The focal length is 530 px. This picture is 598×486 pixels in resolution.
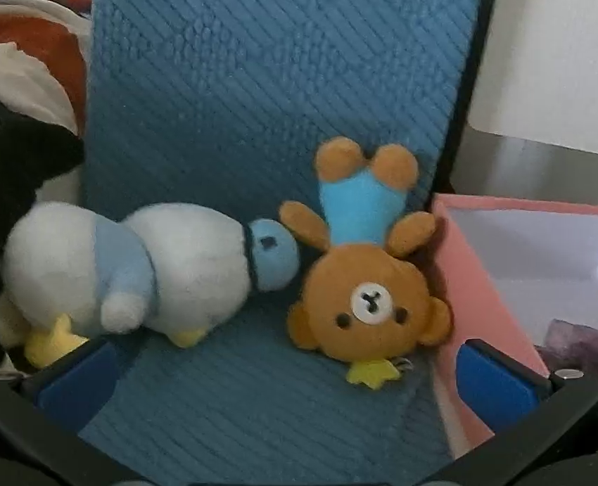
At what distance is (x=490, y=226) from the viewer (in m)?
0.57

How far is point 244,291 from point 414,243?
165 mm

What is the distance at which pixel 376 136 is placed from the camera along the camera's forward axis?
509 mm

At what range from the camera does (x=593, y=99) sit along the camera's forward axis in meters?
0.53

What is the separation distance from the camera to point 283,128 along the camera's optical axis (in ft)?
1.65

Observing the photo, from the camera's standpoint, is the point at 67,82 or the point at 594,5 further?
the point at 67,82

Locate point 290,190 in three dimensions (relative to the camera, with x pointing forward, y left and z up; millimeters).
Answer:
(538, 8, 54)

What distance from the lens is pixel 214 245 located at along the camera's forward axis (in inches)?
17.21

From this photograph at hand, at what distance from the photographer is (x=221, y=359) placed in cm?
46.8

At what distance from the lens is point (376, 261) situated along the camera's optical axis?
0.47 m

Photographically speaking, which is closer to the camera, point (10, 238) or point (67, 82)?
point (10, 238)

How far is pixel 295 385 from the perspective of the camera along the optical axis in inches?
18.04

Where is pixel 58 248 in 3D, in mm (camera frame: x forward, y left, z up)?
(361, 176, -5)

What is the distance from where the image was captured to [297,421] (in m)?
0.43

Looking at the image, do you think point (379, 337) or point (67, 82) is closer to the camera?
point (379, 337)

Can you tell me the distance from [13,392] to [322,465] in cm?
35.0

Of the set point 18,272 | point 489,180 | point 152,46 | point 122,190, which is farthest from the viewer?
point 489,180

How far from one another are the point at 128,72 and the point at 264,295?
258mm

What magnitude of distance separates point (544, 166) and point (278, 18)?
81.3cm

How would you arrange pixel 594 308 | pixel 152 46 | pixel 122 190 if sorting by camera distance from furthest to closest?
pixel 594 308 → pixel 122 190 → pixel 152 46

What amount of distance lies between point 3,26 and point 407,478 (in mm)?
681

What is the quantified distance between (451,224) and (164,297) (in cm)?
27.4

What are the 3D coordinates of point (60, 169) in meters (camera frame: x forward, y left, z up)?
(0.486, 0.236, 0.071)
